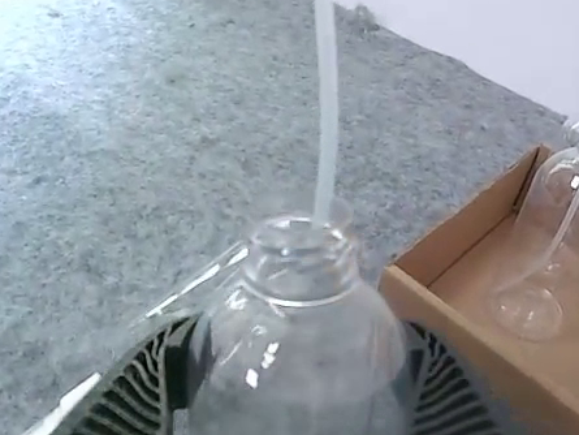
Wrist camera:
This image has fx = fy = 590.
Along the viewing direction, how far away is point (x=501, y=108)? Use a full sentence.
Judging by eye, point (x=501, y=108) is 459 mm from the camera.
Let me know whether point (x=165, y=345) is farther from the camera than 200 mm. Yes or no?
No
Distance between point (x=165, y=345) and point (x=482, y=287) please
Use a full sentence.
As the crow flies, point (x=165, y=345) to point (x=482, y=287) is 263 mm.
Okay, point (x=281, y=360) versus point (x=65, y=360): which one's closer to the camera? Use a full sentence.
Between point (x=281, y=360) and point (x=65, y=360), the one that comes first in depth is point (x=281, y=360).
Does point (x=5, y=298) fall at a range of less than 200 mm from the camera? Yes or no?
No
Which one is closer up, point (x=358, y=158) or point (x=482, y=287)? Use a full sentence.
For point (x=358, y=158) versus point (x=482, y=287), closer to the camera is point (x=482, y=287).
Compute the norm of the vector from point (x=358, y=158) to point (x=281, y=360). Use a full sentence.
Measured point to point, point (x=358, y=158) and point (x=281, y=360) are 313 mm apart.
